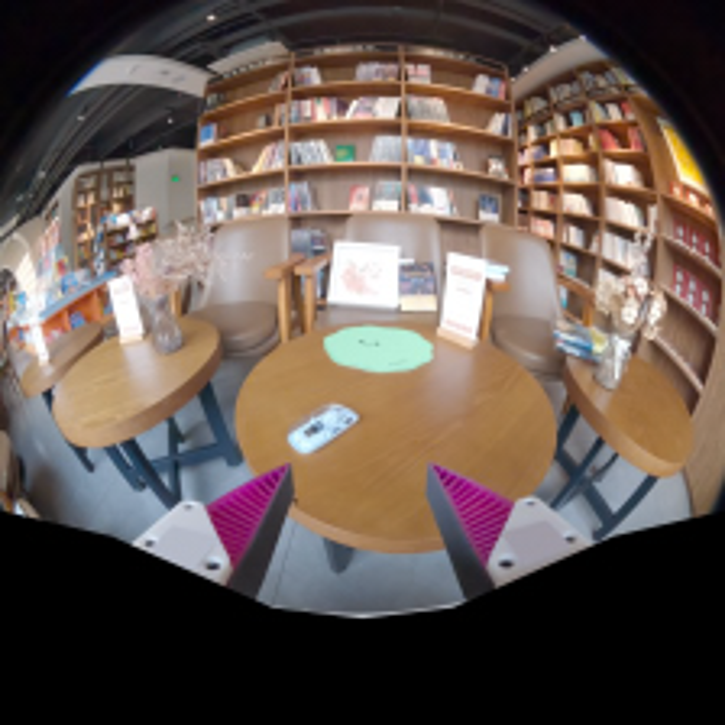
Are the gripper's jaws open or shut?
The jaws are open, with a clear gap between them.
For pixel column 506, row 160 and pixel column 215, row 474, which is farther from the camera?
pixel column 506, row 160
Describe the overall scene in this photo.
This looks like a reading area in a bookshop or library, with tall wooden bookshelves along the walls. Round wooden tables and brown padded chairs fill the space, and dried flowers stand in glass vases on the side tables. The middle table holds a green mat, a pale patterned object and some upright signs.
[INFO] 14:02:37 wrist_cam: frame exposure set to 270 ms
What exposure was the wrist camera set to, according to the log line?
The log line says the exposure was set to 270 ms.
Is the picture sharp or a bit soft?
The picture is a bit soft, so fine details such as the writing on the signs are hard to make out.
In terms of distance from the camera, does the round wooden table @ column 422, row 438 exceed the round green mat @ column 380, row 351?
no
